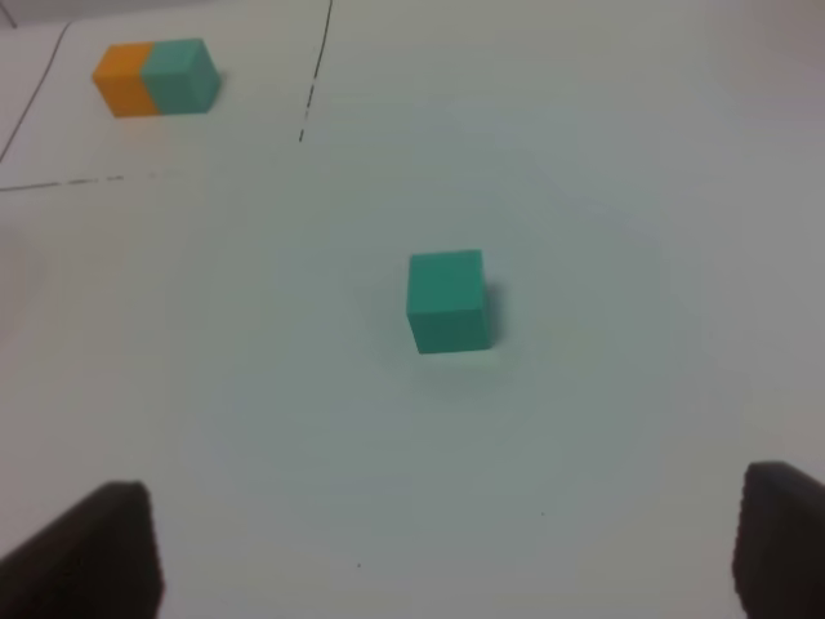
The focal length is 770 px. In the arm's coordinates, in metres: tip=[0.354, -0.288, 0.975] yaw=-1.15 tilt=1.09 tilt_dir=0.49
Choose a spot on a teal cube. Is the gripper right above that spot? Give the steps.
Teal cube: pixel (447, 299)
Where the gripper would land: below the picture
Gap right in the picture ≈ -0.008 m
Gap up in the picture ≈ 0.210 m
Picture right, in the arm's axes = (cos(yaw), sin(yaw)) = (cos(-1.15), sin(-1.15)) = (0.408, -0.913)
Picture up, in the arm's axes = (-sin(yaw), cos(yaw)) = (0.913, 0.408)
Move = gap right * picture right + gap up * picture up = -0.008 * (0.408, -0.913) + 0.210 * (0.913, 0.408) = (0.188, 0.093) m
New position = tip + move = (0.354, -0.288) + (0.188, 0.093) = (0.542, -0.195) m
Distance to move = sqrt(0.188^2 + 0.093^2) = 0.210 m
Lined up (within 0.02 m)? 0.210 >= 0.02, so no
